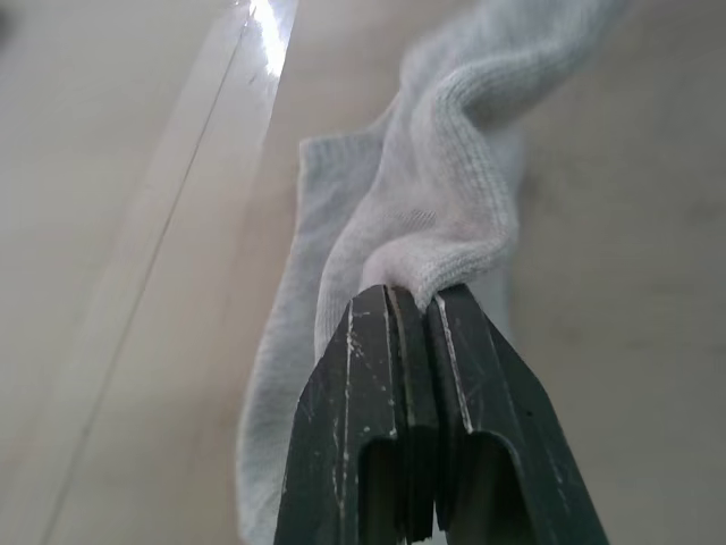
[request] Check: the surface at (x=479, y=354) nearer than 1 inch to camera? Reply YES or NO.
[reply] NO
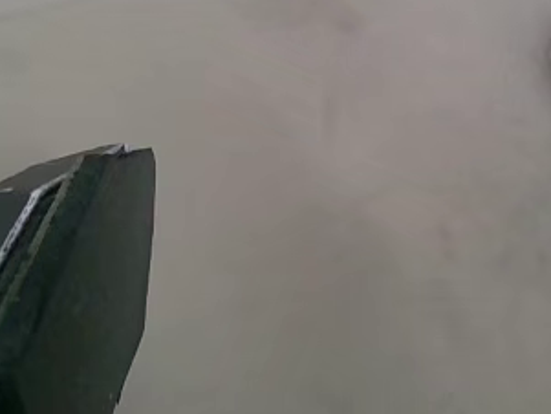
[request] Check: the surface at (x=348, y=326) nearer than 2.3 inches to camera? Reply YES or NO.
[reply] NO
